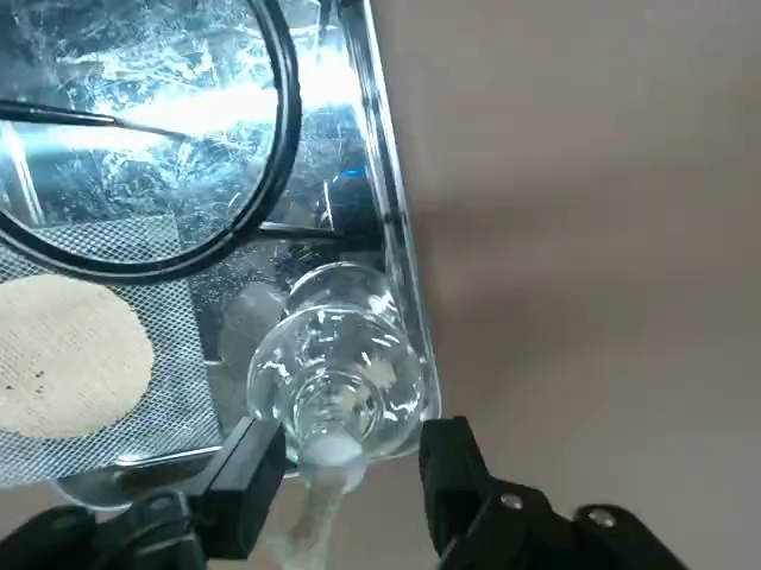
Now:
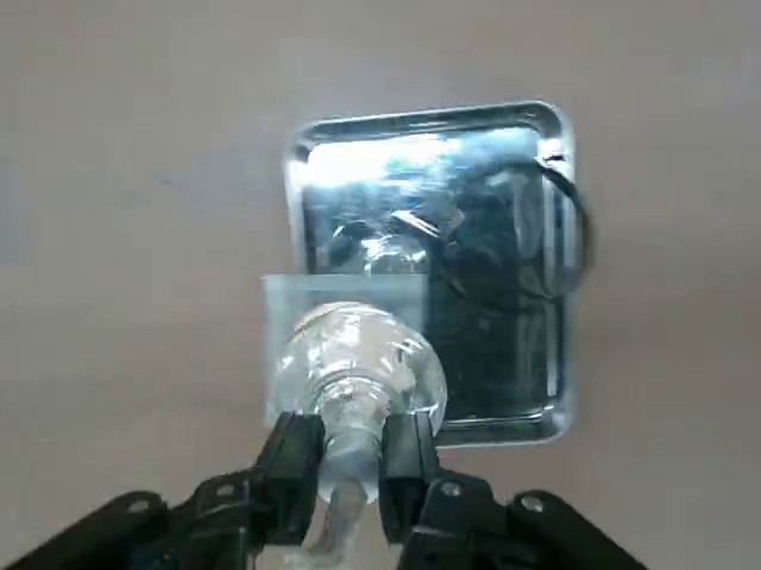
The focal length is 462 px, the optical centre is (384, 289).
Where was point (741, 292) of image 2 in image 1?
[672, 184]
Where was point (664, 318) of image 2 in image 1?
[564, 240]
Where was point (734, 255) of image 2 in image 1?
[657, 126]
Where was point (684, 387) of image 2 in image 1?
[605, 340]
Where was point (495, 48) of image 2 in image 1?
out of view
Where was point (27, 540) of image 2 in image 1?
out of view
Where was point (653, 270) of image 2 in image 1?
[538, 164]
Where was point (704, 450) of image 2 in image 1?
[641, 424]
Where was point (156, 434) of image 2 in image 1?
out of view
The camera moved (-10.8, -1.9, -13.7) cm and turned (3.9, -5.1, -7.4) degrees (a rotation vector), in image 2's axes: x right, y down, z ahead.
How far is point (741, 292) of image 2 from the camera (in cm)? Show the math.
Match in image 1: (672, 184)
Lens distortion: small
With the camera's turn undone = (672, 184) rotated by (-3.9, 5.1, 7.4) degrees = (739, 253)
Parallax in y = 253 − 292 = -39 px
Pixels from centre = 253 − 289 = -36 px
Depth = (focal length × move down − pixels from centre × move ahead) / parallax = (462 × (-1.9) − (-36) × (-13.7)) / (-39) = (-877.8 − 493.2) / (-39) = -1371 / (-39) = 35.2 cm
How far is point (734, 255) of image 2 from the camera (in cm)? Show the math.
Match in image 1: (657, 126)
Lens distortion: small
With the camera's turn undone = (657, 126) rotated by (-3.9, 5.1, 7.4) degrees = (727, 192)
Parallax in y = 192 − 255 = -63 px
Pixels from centre = 192 − 289 = -97 px
Depth = (focal length × move down − pixels from centre × move ahead) / parallax = (462 × (-1.9) − (-97) × (-13.7)) / (-63) = (-877.8 − 1328.9) / (-63) = -2206.7 / (-63) = 35.0 cm
